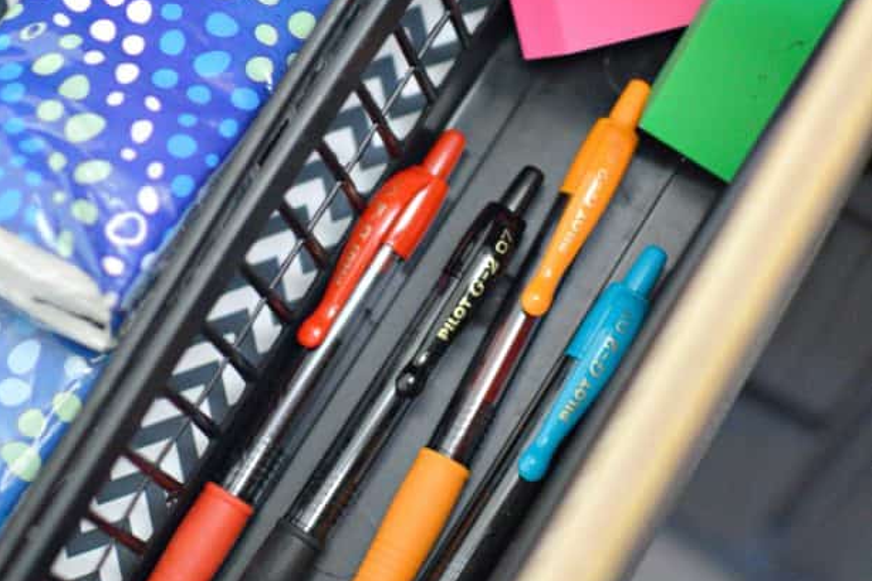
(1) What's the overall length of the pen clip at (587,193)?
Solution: 2.0in
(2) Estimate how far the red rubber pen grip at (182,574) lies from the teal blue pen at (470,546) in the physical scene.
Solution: 2.3in
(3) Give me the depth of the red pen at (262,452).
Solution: 18.5in
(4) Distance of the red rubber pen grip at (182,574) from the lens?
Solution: 18.3in
